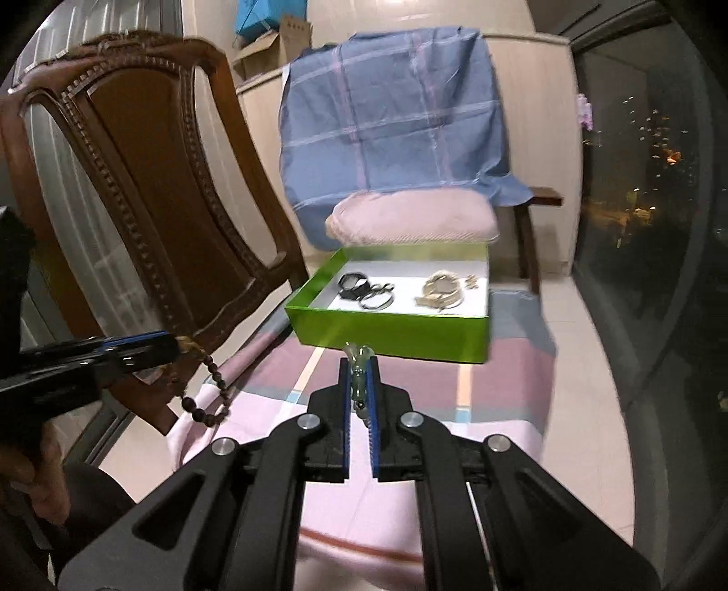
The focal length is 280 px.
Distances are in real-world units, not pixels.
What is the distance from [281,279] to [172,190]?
0.799ft

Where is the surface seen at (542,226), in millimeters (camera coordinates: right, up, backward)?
(804, 303, -1021)

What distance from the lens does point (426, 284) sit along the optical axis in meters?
0.443

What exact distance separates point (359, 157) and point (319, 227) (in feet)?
1.107

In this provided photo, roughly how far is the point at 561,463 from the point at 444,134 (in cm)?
115.8

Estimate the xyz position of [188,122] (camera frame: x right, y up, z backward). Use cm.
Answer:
(-26.2, 26.4, -30.8)

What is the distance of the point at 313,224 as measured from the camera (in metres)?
1.101

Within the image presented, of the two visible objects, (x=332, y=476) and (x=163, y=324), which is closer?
(x=332, y=476)

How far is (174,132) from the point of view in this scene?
292mm

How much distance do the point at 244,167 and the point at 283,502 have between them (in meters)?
0.503

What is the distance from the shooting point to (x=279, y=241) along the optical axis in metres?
0.500

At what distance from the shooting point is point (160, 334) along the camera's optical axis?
0.461 feet

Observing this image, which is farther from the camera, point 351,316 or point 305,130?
point 305,130

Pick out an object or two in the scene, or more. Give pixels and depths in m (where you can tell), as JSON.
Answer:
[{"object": "blue checked cloth", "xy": [391, 118], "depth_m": 0.948}, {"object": "pink cushion", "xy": [410, 217], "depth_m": 0.587}, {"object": "carved wooden chair", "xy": [150, 182], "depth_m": 0.268}, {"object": "green box", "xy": [391, 336], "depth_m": 0.343}, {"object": "beads", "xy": [214, 391]}]

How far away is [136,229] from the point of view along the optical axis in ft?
0.832

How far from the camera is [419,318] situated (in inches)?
12.23

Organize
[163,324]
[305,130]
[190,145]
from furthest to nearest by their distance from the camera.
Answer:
[305,130] → [190,145] → [163,324]

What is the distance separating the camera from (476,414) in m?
0.259
